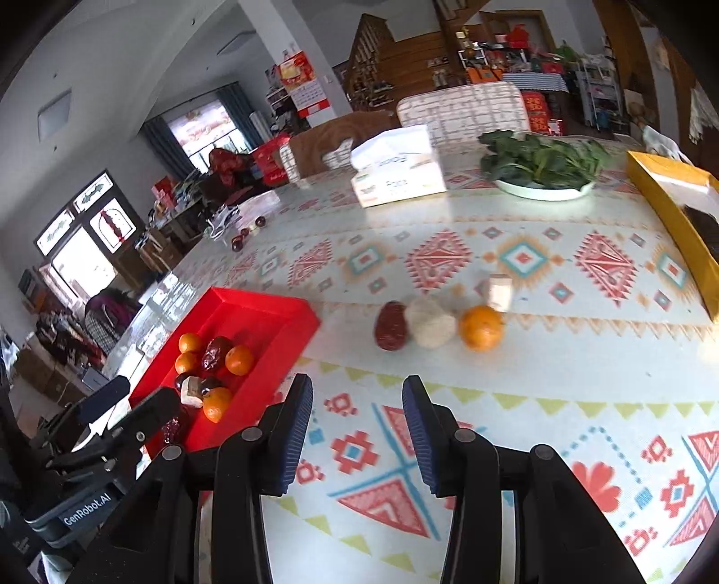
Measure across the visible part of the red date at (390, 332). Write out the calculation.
True size ~ 4.2 cm
Edges: (387, 302), (393, 351)
Size in pixels = sqrt((393 - 387)**2 + (351 - 302)**2) = 49 px
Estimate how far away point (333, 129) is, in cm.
81.7
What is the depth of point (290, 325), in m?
0.251
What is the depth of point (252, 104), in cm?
538.5
